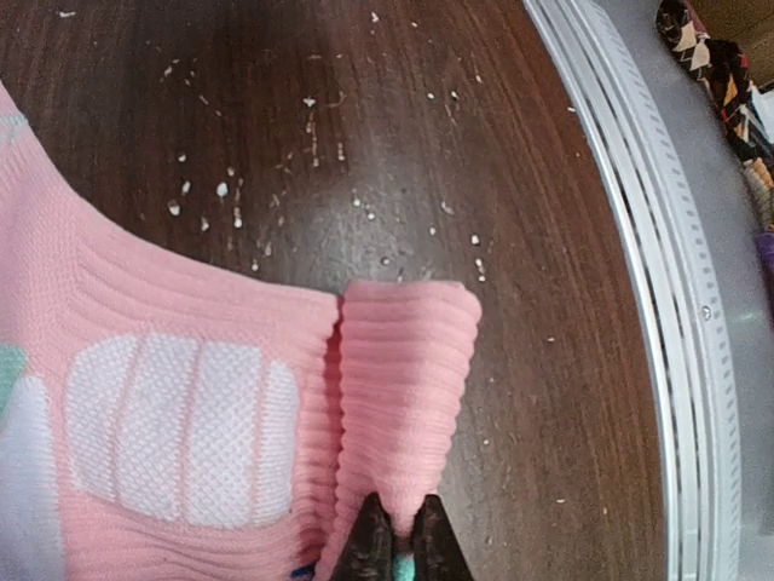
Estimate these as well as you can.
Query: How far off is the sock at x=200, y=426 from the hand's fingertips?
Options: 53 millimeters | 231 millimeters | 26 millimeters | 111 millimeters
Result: 53 millimeters
